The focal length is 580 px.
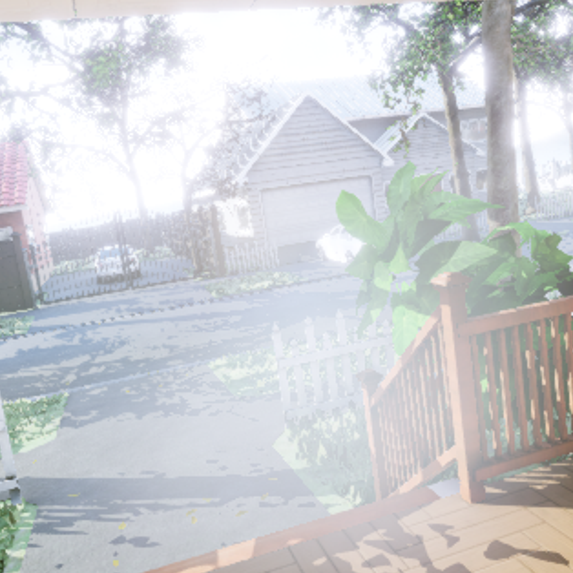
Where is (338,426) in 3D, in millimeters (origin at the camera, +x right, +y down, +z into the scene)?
(537, 1440, 6072)

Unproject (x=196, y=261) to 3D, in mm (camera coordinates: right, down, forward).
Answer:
(-3613, -997, 23290)

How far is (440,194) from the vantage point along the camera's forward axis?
16.6 ft

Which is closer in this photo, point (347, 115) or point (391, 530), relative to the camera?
point (391, 530)

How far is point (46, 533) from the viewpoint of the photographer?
4.93 metres

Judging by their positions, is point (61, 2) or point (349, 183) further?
point (349, 183)

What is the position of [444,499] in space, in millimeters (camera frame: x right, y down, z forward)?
(822, 1107, 3072)

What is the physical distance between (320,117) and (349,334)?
606 inches

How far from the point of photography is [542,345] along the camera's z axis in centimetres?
303

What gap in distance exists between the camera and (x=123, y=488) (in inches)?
222

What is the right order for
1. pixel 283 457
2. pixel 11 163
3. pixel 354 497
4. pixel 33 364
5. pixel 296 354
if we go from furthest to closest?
pixel 11 163 → pixel 33 364 → pixel 296 354 → pixel 283 457 → pixel 354 497

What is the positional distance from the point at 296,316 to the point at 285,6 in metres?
10.0

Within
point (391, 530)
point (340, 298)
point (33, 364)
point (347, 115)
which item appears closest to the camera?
point (391, 530)

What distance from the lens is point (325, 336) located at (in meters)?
6.45

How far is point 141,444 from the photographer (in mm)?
6729

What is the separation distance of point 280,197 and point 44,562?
2057 cm

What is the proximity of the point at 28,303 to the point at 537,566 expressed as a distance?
784 inches

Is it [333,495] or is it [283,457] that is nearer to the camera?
[333,495]

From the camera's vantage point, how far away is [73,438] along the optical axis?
7208 millimetres

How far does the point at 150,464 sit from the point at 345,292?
32.3 ft

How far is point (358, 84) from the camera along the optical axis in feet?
120

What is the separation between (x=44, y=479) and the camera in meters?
6.15

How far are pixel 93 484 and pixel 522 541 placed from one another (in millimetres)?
4445
